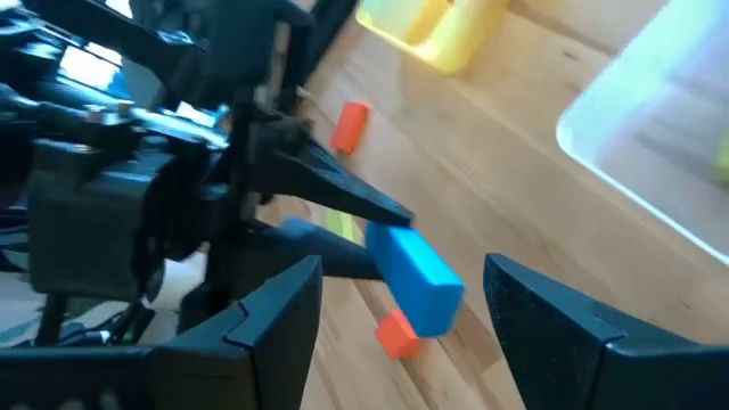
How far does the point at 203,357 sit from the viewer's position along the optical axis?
4.5 centimetres

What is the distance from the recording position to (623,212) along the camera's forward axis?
26.3 cm

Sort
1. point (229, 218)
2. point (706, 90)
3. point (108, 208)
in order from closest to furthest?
point (108, 208) < point (229, 218) < point (706, 90)

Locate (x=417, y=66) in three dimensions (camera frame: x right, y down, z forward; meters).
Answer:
(0.054, -0.161, 0.423)

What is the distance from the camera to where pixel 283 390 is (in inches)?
2.89

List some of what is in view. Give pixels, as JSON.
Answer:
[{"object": "yellow bin", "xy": [439, 27]}]

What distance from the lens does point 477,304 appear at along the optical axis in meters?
0.32

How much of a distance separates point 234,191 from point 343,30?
0.45m

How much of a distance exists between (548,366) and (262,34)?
0.15 metres

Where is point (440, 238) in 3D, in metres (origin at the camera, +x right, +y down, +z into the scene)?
(0.067, 0.031, 0.353)

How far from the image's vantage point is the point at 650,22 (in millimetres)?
280

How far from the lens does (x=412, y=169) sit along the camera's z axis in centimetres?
39.3

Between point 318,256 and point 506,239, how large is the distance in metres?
0.25

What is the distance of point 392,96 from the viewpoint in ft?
1.44

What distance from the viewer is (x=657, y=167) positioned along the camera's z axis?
0.26m

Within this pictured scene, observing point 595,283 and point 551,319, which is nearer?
point 551,319

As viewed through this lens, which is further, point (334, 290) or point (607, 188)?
point (334, 290)

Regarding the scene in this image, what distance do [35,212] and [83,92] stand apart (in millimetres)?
60
